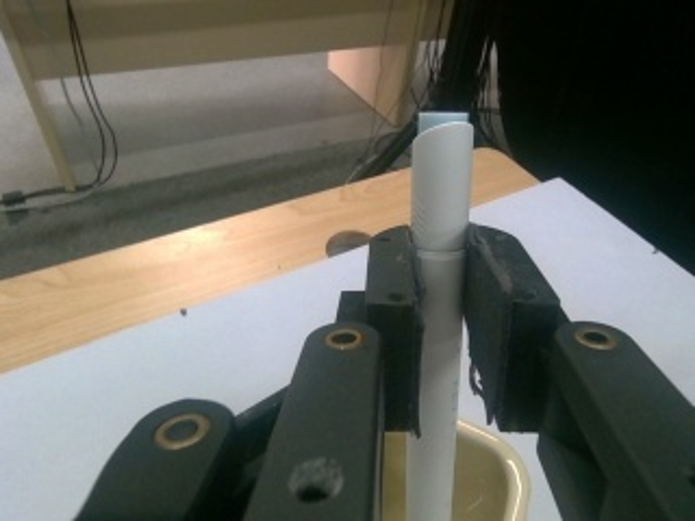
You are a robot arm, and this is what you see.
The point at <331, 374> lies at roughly 66 millimetres from the camera.
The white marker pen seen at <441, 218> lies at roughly 102 millimetres from the camera.
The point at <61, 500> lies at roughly 248 millimetres from the camera.
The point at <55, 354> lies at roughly 330 millimetres from the camera.
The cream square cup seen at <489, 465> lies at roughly 170 millimetres from the camera.
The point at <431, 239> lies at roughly 104 millimetres from the camera.
